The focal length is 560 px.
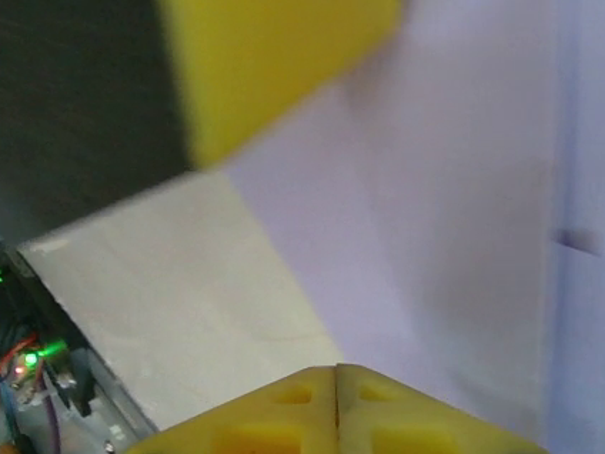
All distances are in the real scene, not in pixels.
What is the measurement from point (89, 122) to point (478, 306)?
0.221 feet

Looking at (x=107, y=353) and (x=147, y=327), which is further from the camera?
(x=107, y=353)

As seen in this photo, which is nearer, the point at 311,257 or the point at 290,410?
the point at 290,410

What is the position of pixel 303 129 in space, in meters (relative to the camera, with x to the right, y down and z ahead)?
(0.000, -0.020, 0.115)

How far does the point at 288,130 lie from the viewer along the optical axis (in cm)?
11.9

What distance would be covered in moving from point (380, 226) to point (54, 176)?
5.8 centimetres

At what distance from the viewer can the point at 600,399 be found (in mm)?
83

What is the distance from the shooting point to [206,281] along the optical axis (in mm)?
179

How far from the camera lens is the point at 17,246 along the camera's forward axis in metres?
0.081

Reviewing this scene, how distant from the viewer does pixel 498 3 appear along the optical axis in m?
0.073

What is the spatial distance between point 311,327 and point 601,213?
81mm

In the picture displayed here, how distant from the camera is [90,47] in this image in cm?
6.3

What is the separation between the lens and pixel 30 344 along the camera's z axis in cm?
39.9

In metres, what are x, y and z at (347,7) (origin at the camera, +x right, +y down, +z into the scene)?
(0.006, -0.030, 0.075)

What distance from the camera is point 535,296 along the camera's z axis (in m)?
0.086

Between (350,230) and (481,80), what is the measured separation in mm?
45

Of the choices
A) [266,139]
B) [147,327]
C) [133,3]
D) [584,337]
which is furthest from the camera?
[147,327]

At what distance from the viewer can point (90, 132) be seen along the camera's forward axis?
7.0 cm

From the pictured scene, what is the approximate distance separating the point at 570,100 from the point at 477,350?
0.048m

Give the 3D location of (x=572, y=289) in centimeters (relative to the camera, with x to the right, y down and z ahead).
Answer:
(3.9, 0.9, 8.0)

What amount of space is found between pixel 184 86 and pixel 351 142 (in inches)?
1.81

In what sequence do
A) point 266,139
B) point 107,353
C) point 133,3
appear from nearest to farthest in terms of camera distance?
point 133,3 → point 266,139 → point 107,353

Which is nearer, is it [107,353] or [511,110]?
[511,110]
